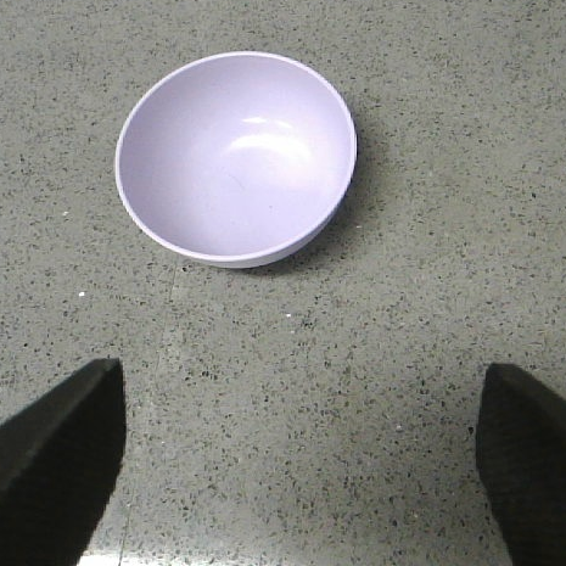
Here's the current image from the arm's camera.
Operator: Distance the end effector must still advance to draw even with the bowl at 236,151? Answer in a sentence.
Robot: Along the gripper's pointing direction, the bowl at 236,151 lies ahead of the fingertips by 27.5 centimeters.
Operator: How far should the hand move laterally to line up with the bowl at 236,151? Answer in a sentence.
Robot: Taken left-right from the claw, the bowl at 236,151 is located 4.0 centimeters to the left.
